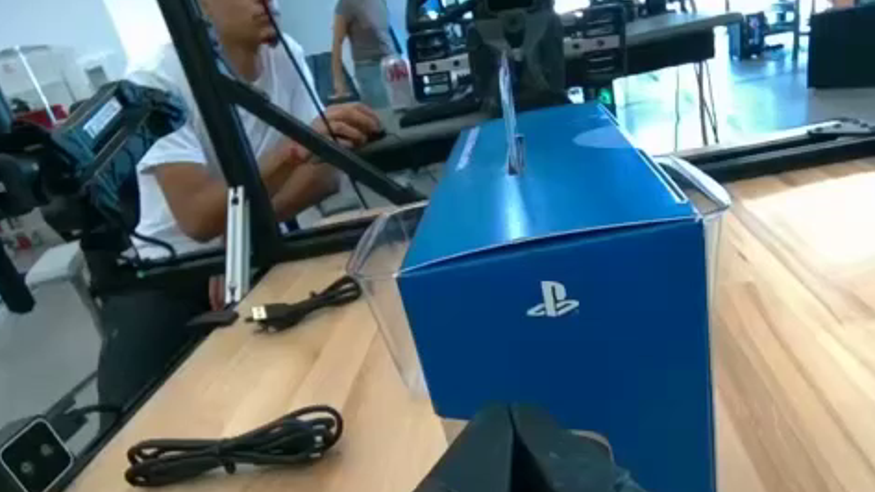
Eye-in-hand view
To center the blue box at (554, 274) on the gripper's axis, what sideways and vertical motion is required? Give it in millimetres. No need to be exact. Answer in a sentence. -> In the wrist camera view, aligning the jaws with the blue box takes a move of 9 millimeters to the right and 22 millimeters up.
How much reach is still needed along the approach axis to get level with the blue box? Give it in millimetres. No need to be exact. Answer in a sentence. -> The gripper's remaining advance to be level with the blue box is 23 millimeters.
